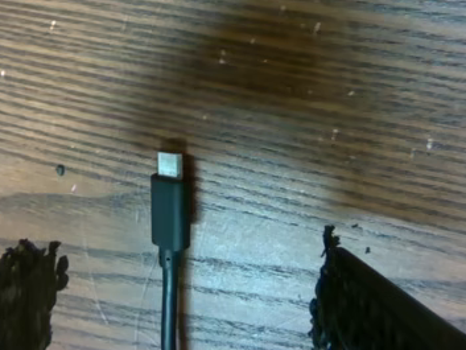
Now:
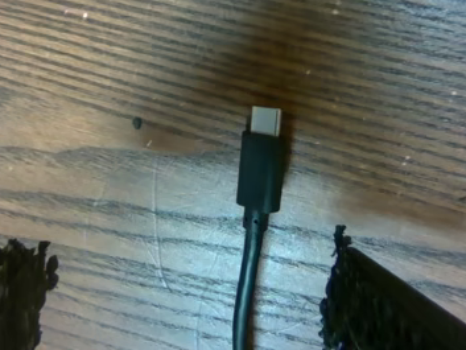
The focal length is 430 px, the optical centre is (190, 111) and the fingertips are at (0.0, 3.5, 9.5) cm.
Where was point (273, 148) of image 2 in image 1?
[177, 190]
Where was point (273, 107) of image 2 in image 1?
[175, 152]
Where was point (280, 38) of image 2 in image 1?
[177, 88]
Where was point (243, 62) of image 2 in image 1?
[147, 111]
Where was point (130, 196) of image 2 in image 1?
[63, 236]
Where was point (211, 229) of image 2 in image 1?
[138, 263]
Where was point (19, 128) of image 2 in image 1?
out of view
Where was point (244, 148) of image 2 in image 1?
[153, 191]
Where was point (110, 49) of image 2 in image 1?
[28, 103]
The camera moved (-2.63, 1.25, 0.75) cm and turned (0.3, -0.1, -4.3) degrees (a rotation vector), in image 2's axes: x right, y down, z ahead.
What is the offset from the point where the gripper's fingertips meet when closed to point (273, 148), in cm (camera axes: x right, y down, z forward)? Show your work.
In image 1: (177, 190)
Lens distortion: small
Without the rotation = (177, 190) rotated by (-0.3, 0.1, 4.3) degrees = (172, 191)
Parallax in x = 172 − 273 = -101 px
Pixels from centre = 172 − 190 = -18 px
Depth = (focal length × move right − pixels from centre × move ahead) ÷ parallax = (430 × (-2.63) − (-18) × 0.75) ÷ (-101) = (-1130.9 − (-13.5)) ÷ (-101) = -1117.4 ÷ (-101) = 11.1 cm
Right of the camera = (x − centre x) × depth ÷ focal length = (273 − 190) × 11.1 ÷ 430 = 2.1 cm
Down from the camera = (y − centre y) × depth ÷ focal length = (148 − 111) × 11.1 ÷ 430 = 1.0 cm
From the fingertips = (right, down, depth) − fingertips = (2.1, 1.0, 11.1) − (0.0, 3.5, 9.5) = (2.1, -2.5, 1.6) cm
Between the fingers? no
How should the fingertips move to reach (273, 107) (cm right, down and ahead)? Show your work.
In image 1: (175, 152)
Lens distortion: small
Without the rotation = (175, 152) rotated by (-0.3, 0.1, 4.3) degrees = (173, 153)
Parallax in x = 173 − 273 = -100 px
Pixels from centre = 173 − 190 = -17 px
Depth = (focal length × move right − pixels from centre × move ahead) ÷ parallax = (430 × (-2.63) − (-17) × 0.75) ÷ (-100) = (-1130.9 − (-12.75)) ÷ (-100) = -1118.15 ÷ (-100) = 11.2 cm
Right of the camera = (x − centre x) × depth ÷ focal length = (273 − 190) × 11.2 ÷ 430 = 2.2 cm
Down from the camera = (y − centre y) × depth ÷ focal length = (107 − 111) × 11.2 ÷ 430 = -0.1 cm
From the fingertips = (right, down, depth) − fingertips = (2.2, -0.1, 11.2) − (0.0, 3.5, 9.5) = (2.2, -3.6, 1.7) cm
Between the fingers? no
